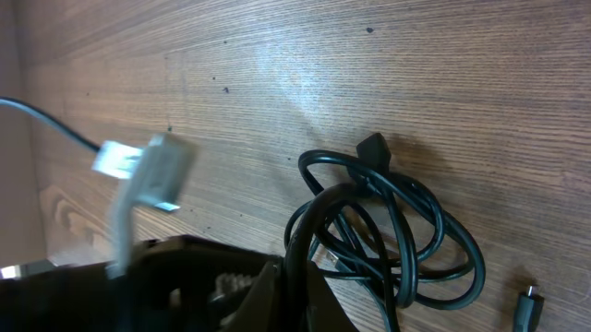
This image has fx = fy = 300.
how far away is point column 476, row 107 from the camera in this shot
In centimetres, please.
19.5
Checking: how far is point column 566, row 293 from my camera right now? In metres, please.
0.181
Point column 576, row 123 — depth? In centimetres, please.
16.8
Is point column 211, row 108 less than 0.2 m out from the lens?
No.
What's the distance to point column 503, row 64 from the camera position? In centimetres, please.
18.3
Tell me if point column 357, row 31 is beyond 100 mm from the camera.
Yes.
